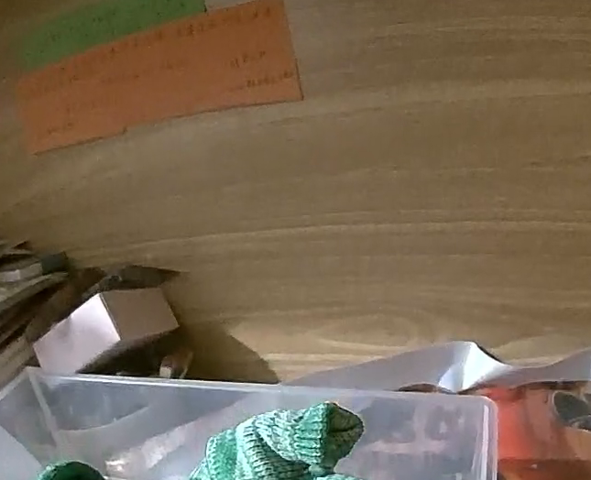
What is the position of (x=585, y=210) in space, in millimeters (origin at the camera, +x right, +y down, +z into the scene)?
(160, -25, 288)

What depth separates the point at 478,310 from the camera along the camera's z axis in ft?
1.073

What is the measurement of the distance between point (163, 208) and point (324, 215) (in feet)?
0.354

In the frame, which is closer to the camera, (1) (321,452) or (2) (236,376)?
(1) (321,452)

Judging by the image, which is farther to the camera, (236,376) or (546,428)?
(236,376)

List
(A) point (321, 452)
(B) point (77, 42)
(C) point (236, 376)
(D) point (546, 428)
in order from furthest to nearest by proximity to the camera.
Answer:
(C) point (236, 376) > (B) point (77, 42) > (D) point (546, 428) > (A) point (321, 452)

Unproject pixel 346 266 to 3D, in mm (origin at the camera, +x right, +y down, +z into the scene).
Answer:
(31, 16, 344)

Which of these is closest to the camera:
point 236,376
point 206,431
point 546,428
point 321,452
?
point 321,452

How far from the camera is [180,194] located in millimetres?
362

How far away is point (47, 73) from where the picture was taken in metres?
0.358

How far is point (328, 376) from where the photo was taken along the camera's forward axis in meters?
0.360

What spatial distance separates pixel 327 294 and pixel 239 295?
60 millimetres

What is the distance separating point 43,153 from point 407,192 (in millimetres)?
254

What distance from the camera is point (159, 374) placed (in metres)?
0.342

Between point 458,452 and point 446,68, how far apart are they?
0.197 meters

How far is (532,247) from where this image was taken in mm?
305

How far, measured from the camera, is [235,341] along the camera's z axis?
38.5 centimetres

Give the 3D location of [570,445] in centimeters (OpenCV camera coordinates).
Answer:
(16.6, 11.4, 29.4)

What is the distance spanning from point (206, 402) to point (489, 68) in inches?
8.92

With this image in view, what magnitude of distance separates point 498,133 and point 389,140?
60mm

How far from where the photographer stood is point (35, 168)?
0.387m

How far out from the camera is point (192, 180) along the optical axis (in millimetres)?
355

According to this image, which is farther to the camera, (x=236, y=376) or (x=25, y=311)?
(x=236, y=376)
